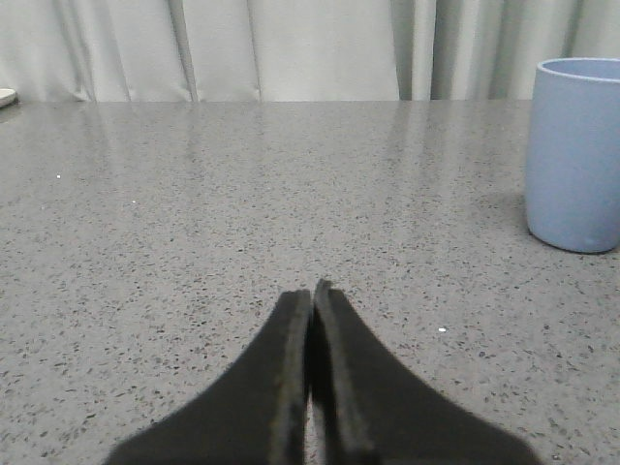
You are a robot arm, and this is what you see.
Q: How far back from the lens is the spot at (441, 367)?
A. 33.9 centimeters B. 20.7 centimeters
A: B
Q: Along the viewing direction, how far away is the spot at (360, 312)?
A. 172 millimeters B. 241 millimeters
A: B
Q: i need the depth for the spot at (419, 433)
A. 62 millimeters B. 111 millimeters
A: A
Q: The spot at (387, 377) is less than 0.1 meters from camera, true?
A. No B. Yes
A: B
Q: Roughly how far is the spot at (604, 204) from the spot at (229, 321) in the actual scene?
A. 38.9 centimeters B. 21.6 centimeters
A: B
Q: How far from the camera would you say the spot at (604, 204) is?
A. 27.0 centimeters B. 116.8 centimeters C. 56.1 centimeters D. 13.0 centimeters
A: A
